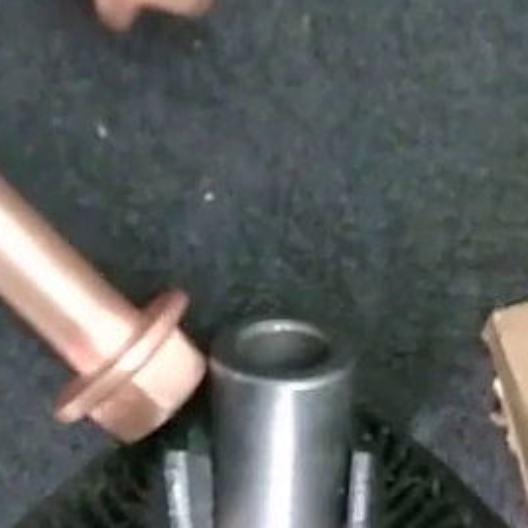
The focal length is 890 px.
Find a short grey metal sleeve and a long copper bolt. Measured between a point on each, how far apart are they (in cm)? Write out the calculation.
Short grey metal sleeve: pixel (282, 377), depth ≈ 10.6 cm
Long copper bolt: pixel (138, 367), depth ≈ 11.3 cm
Offset across the image ≈ 1.8 cm
Depth offset = 11.3 - 10.6 = 0.7 cm
Total distance = √(offset across the image² + depth offset²) = √(1.8² + 0.7²) = 1.9 cm
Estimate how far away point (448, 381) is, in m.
0.13
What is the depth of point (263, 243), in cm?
11.9
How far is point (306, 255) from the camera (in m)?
0.12
